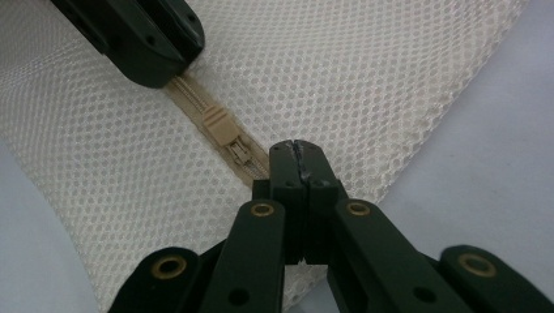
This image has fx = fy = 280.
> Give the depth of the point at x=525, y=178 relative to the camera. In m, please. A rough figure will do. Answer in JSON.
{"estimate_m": 0.10}
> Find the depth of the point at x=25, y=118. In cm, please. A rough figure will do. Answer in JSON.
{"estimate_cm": 14}
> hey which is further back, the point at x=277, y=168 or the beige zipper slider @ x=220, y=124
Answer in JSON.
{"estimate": "beige zipper slider @ x=220, y=124"}
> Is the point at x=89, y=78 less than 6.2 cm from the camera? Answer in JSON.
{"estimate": false}
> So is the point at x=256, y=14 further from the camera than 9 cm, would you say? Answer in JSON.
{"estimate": true}
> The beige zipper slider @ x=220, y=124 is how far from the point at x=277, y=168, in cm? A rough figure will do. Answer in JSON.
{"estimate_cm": 4}
